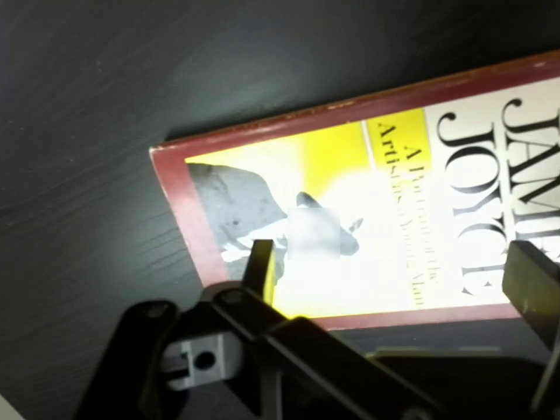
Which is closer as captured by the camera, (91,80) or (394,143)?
(394,143)

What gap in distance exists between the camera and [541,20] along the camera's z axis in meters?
0.14

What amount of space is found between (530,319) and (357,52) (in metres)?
0.11

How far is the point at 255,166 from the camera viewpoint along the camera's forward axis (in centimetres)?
19.0

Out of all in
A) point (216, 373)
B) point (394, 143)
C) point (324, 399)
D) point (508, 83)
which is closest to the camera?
point (324, 399)

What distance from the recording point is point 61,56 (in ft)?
0.67

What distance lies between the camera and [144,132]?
207 millimetres

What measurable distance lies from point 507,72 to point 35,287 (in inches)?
11.24

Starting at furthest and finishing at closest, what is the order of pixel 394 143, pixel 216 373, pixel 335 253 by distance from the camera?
pixel 335 253, pixel 394 143, pixel 216 373

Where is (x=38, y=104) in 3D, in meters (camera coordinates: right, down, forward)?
(-0.117, -0.052, 0.218)

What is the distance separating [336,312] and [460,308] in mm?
59

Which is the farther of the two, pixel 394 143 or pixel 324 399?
pixel 394 143

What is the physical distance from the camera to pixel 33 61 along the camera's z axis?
20.8 cm

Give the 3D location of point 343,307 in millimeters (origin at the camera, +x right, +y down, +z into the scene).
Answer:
(32, 49, 212)

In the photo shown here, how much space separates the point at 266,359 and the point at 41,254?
22.1cm

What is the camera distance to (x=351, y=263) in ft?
0.65

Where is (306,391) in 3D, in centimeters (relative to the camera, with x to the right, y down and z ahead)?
(0.5, 3.5, 8.3)

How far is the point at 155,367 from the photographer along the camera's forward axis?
0.295ft

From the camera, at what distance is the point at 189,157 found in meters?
0.20

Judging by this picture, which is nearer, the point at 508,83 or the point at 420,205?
the point at 508,83

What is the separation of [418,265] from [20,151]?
211 millimetres

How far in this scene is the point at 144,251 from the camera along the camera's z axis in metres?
0.24
